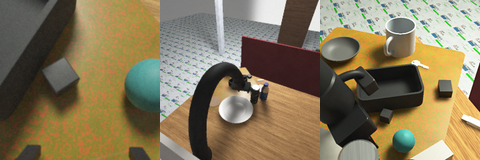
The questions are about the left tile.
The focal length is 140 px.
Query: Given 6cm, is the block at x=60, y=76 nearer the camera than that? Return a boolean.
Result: false
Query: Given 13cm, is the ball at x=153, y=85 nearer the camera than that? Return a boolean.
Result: true
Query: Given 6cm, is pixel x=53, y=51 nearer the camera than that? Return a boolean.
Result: false
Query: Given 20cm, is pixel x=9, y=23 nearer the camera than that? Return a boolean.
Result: true
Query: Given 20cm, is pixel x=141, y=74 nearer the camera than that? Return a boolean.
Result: true
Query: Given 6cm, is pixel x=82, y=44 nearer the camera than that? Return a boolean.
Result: false
